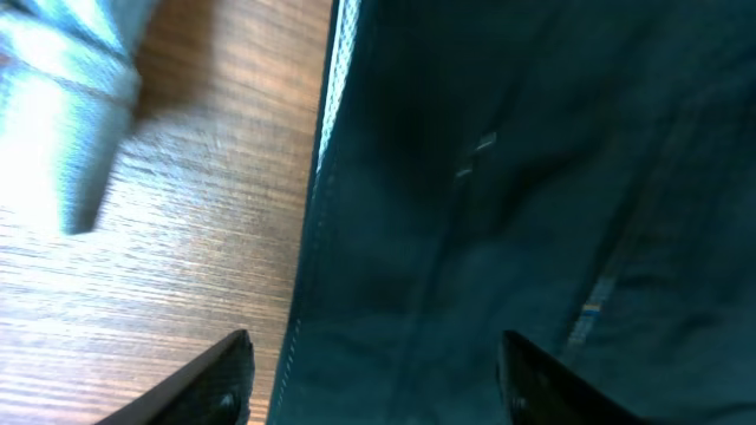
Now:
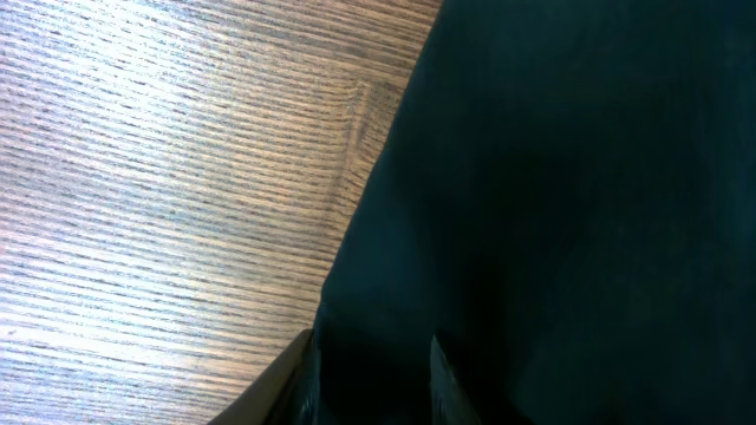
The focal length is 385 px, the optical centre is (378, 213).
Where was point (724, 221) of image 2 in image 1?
out of view
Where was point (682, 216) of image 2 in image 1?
out of view
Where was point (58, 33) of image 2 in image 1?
out of view
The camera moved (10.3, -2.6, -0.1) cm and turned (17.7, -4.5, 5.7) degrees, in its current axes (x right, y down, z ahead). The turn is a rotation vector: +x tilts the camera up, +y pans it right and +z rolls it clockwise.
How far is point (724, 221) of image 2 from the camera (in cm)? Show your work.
Match in image 1: out of view, so can't triangulate
Depth: about 12.1 cm
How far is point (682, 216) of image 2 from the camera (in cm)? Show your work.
Match in image 1: out of view, so can't triangulate
Depth: about 12.0 cm
